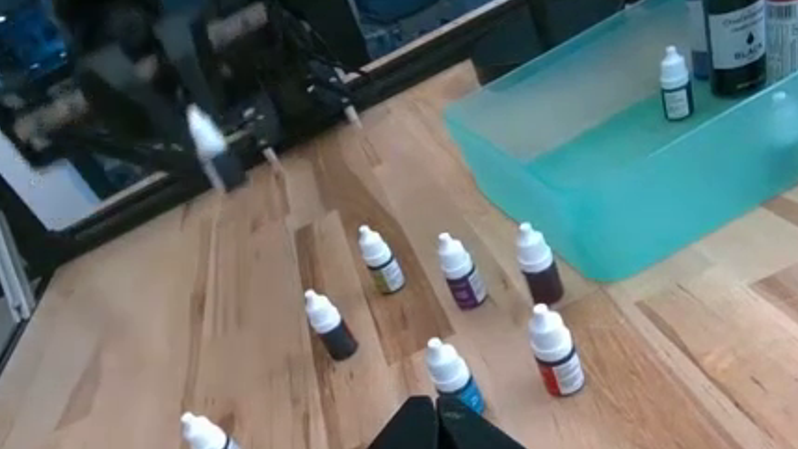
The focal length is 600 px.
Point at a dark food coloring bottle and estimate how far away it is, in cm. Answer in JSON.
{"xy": [328, 325], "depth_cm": 36.3}
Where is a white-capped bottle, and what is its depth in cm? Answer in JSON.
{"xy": [374, 248], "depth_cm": 39.3}
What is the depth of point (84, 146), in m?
0.374
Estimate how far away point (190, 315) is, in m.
0.508
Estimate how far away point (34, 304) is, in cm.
69.1
